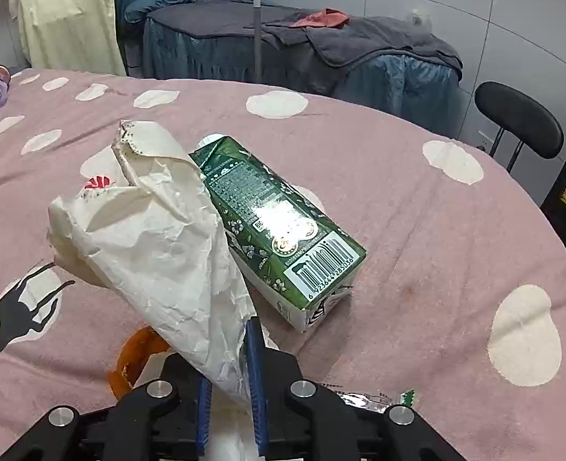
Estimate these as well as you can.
1. Figure out whether the crumpled paper bag at <156, 246> or the spot at pixel <301, 129> is nearer the camera.
the crumpled paper bag at <156, 246>
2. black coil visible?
no
